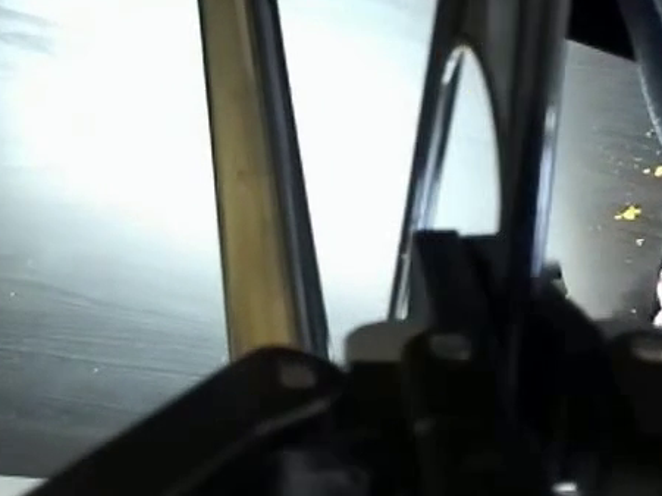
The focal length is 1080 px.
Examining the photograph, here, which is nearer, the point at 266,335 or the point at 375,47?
the point at 266,335

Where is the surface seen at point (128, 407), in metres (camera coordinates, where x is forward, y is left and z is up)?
(0.715, 0.135, -0.105)

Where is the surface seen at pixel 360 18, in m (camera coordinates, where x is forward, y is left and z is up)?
(0.445, -0.012, 0.096)

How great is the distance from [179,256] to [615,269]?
0.273 m

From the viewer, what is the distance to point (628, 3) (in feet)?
1.589

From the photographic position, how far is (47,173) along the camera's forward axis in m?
0.494

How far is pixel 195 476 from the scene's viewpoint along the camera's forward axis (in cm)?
10.1

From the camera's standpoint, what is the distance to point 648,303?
716mm

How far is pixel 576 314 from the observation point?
14.1cm

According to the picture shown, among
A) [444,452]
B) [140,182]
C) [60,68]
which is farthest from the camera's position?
[140,182]

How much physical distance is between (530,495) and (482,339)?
3.8 centimetres

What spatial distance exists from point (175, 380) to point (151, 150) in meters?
0.238

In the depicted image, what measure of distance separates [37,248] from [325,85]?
7.05 inches

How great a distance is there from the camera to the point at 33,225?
20.79 inches

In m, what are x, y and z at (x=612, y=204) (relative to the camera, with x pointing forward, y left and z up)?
(0.610, -0.156, 0.025)

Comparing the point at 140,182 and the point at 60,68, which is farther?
the point at 140,182

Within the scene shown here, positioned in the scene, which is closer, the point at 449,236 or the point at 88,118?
the point at 449,236

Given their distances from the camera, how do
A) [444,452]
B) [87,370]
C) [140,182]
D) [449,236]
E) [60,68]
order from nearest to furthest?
[444,452], [449,236], [60,68], [140,182], [87,370]

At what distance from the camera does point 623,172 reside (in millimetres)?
586

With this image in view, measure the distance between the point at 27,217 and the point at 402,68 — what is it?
0.647 ft

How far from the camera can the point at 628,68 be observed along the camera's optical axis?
510 mm

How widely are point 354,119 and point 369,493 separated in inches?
15.09

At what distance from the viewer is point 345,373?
0.120 meters
